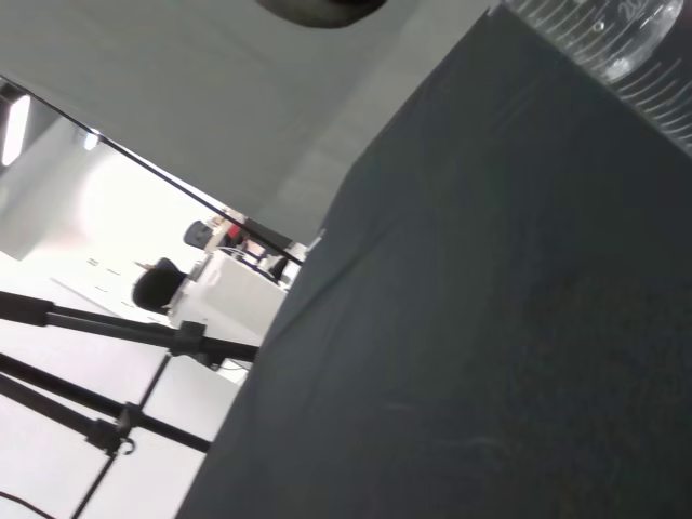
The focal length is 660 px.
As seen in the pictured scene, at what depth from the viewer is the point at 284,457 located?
0.436 m

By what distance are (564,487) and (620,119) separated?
0.174m

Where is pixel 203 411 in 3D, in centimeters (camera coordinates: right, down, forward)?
(-49.8, 51.9, 227.6)

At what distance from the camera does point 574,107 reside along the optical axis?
0.348 meters

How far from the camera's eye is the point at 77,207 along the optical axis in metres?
6.281

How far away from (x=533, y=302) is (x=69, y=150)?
22.331ft

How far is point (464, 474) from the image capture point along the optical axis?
0.790ft

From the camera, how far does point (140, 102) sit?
2.079m

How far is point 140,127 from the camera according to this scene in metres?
2.168

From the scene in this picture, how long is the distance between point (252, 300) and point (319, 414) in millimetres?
2229

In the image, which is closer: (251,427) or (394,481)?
(394,481)

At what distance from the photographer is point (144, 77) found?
6.535ft

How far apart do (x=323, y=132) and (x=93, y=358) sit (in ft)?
3.282

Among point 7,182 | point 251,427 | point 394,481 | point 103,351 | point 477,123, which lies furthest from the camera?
point 7,182

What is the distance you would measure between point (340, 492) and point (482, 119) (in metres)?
0.287

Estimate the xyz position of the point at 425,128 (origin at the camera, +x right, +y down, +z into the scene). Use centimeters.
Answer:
(7.5, -13.0, 64.5)

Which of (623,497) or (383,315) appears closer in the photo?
(623,497)

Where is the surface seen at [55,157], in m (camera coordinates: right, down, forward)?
(-2.787, -0.984, 6.335)

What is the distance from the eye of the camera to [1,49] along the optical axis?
2.004 m

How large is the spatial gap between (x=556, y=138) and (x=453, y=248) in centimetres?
8.3

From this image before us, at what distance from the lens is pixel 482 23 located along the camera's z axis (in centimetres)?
70.0

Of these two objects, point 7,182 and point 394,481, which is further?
point 7,182

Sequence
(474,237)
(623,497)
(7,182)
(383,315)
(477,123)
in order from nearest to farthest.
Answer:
(623,497)
(474,237)
(383,315)
(477,123)
(7,182)
